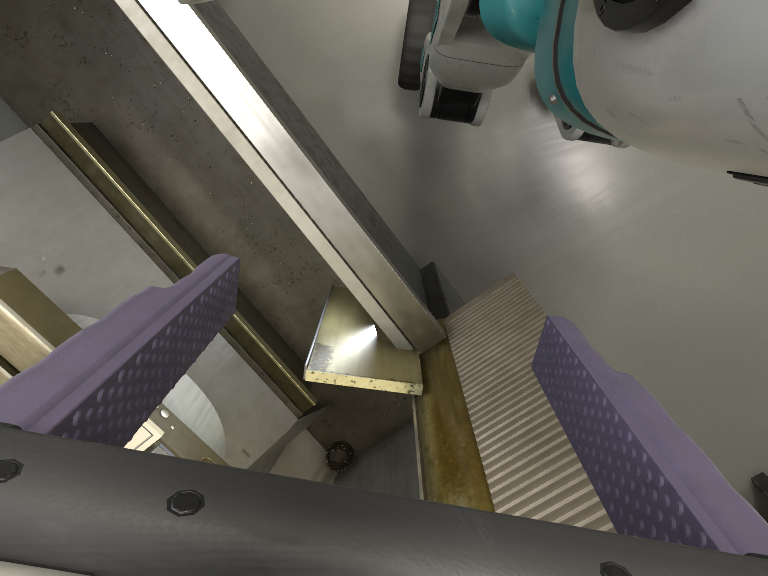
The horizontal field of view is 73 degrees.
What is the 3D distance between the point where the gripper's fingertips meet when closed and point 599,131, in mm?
227

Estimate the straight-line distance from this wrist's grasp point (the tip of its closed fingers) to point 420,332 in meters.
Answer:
0.538

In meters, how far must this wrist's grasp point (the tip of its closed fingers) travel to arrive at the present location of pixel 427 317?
0.530

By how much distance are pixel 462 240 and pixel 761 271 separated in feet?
2.732

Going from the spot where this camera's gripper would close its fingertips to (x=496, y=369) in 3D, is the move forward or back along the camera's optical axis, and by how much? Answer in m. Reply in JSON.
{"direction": "forward", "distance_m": 0.396}

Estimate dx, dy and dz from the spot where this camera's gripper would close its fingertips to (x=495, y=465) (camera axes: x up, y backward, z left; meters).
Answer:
(-0.151, -0.262, -0.099)

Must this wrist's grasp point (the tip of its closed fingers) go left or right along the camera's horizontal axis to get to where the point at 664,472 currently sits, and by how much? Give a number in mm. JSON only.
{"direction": "right", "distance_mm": 61}

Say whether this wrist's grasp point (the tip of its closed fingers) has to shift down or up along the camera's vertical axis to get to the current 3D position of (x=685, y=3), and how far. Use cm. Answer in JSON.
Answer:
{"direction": "up", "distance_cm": 8.3}

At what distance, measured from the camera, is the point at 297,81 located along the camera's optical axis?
1.279m

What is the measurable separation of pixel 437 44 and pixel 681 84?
560 millimetres

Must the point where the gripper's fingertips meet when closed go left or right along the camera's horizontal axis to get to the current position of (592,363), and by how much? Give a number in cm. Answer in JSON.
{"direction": "right", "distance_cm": 6.5}

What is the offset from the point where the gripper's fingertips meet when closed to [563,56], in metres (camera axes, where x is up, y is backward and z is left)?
(0.151, -0.106, -0.107)

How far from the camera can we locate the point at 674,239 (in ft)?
4.583

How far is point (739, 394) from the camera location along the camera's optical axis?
5.067 ft

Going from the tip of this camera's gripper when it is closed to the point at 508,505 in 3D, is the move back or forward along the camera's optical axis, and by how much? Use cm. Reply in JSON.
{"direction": "forward", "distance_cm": 21.4}

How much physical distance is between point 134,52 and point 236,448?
2.616 feet

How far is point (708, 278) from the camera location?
4.695 ft

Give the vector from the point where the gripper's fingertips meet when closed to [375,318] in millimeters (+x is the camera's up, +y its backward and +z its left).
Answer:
(-33, -527, 14)

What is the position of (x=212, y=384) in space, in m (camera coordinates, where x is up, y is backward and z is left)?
(-0.183, -0.980, 0.326)

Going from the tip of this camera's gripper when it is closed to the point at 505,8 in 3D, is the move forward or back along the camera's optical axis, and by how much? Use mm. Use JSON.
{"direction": "forward", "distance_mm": 257}
